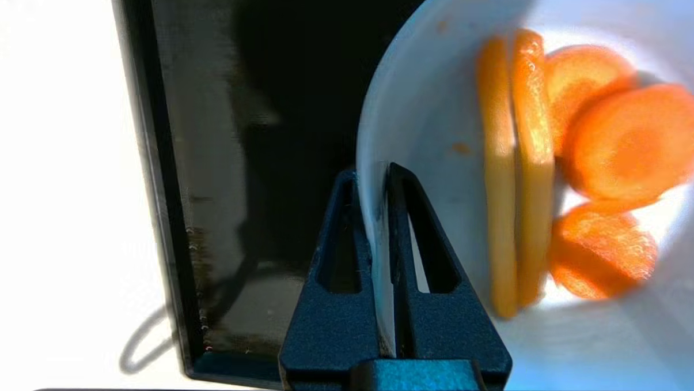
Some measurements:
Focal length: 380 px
The spot at pixel x=112, y=151 is how far from the camera?
Answer: Looks like 157mm.
Need depth of the spot at pixel x=208, y=102 from the camera.
Answer: Approximately 139mm.
What distance separates the spot at pixel x=174, y=109 from the camera?
Answer: The camera is 141mm from the spot at pixel x=174, y=109.
As seen in the photo, which lies farther from the camera: the spot at pixel x=285, y=311 or the spot at pixel x=498, y=153?
Answer: Looks like the spot at pixel x=285, y=311.
What distance separates the spot at pixel x=612, y=209 from the camera?
Answer: I'd estimate 126mm.
